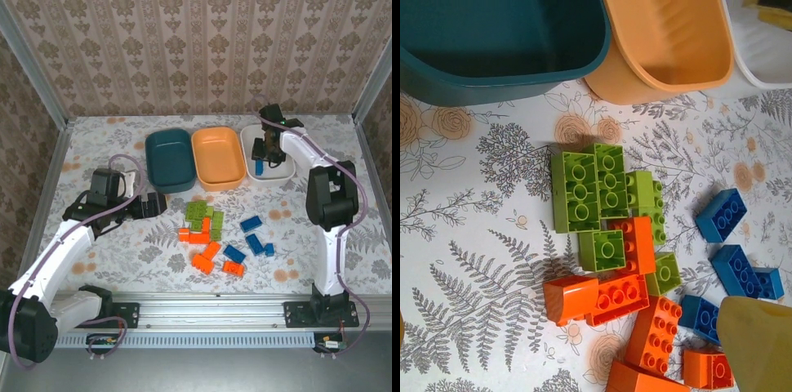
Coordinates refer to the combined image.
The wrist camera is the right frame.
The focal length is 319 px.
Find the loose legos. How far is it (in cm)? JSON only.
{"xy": [616, 245], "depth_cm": 27.0}
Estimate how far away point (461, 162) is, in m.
0.232
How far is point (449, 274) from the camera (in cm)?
21.8
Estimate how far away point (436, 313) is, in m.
0.210
